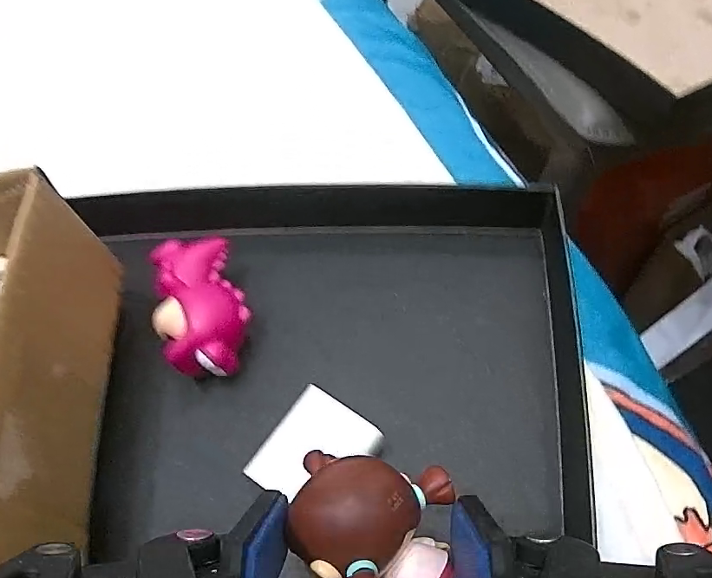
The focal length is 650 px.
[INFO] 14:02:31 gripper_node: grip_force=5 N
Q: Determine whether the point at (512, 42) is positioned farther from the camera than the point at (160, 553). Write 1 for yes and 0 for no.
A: 1
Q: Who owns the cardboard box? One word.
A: Unknown
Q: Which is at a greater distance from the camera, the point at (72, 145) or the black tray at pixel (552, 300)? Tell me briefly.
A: Looks like the point at (72, 145).
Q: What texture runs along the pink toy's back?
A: A row of small bumps
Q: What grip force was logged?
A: The logged grip force was 5 N.
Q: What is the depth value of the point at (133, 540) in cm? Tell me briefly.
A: 25.0 centimeters from the camera.
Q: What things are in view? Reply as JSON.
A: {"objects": ["black tray", "pink toy figure", "brown-haired toy figure", "white block", "cardboard box", "gripper", "white and blue cloth"]}
